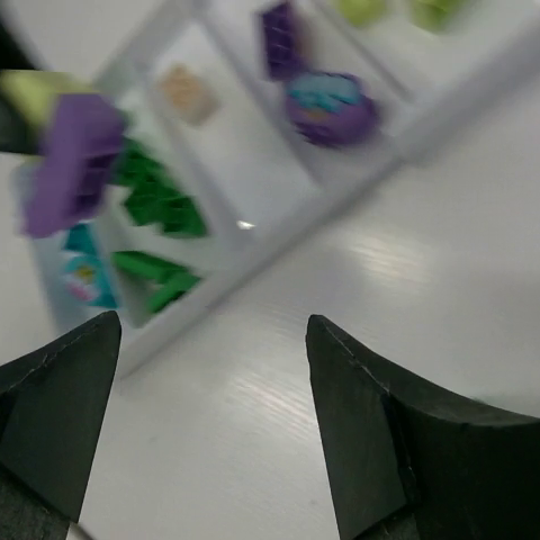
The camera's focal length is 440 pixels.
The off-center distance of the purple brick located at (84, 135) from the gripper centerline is 4.9 centimeters left.
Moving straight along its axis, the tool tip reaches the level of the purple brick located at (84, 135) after 6.2 centimeters.
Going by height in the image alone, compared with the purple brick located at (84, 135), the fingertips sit lower.
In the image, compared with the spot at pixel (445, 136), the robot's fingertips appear lower.
